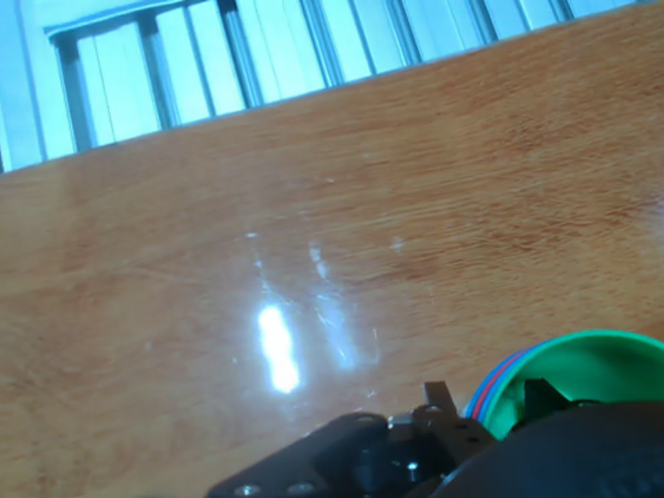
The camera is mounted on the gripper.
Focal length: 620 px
**Question:** what is distance of the spot at [119, 386] to the camera
**Answer:** 0.309 m

**Question:** Is distance camera to the spot at [471, 388] smaller than 0.5 m?
**Answer:** yes

**Question:** Let me know the depth of the spot at [228, 396].
**Answer:** 0.304 m

**Question:** How far does the spot at [365, 309] lie from the point of view of this shot?
**Answer:** 0.310 m

**Question:** What distance separates the spot at [621, 159] from the camera?
**Answer:** 0.320 m

**Question:** Checking: how far is the spot at [630, 321] from my camera right now?
**Answer:** 0.300 m

